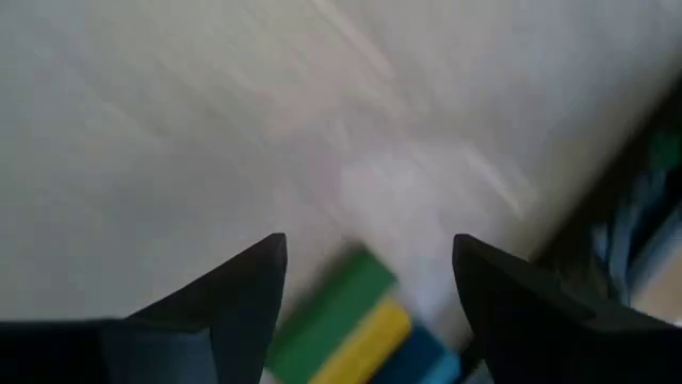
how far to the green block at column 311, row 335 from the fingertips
about 8.7 centimeters
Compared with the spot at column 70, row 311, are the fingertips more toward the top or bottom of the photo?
top
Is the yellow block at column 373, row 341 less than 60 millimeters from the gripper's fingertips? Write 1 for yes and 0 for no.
0
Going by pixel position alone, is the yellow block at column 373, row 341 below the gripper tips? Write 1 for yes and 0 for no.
1
